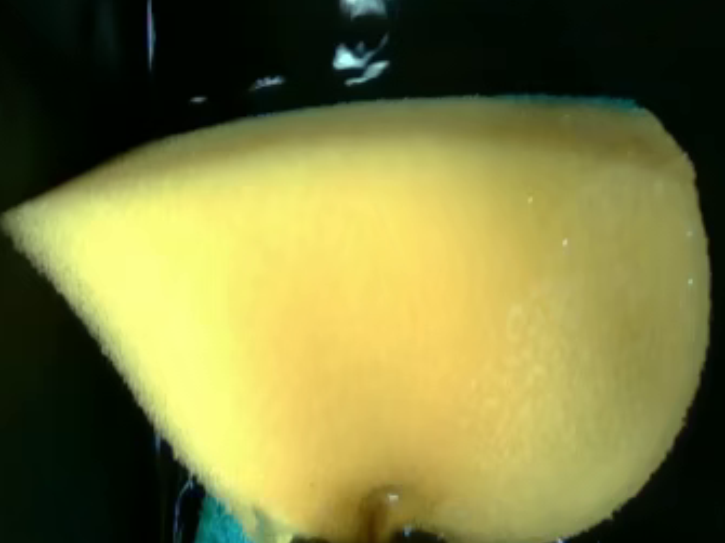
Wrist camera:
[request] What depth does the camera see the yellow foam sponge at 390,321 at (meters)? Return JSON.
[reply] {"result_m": 0.079}
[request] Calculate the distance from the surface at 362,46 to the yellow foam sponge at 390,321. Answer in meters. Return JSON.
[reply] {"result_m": 0.039}
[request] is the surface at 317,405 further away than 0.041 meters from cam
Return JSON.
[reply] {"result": true}
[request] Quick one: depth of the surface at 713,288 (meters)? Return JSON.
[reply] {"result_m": 0.097}
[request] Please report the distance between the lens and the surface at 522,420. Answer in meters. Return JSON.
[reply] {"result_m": 0.081}
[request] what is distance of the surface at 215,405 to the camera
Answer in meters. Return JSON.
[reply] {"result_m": 0.082}
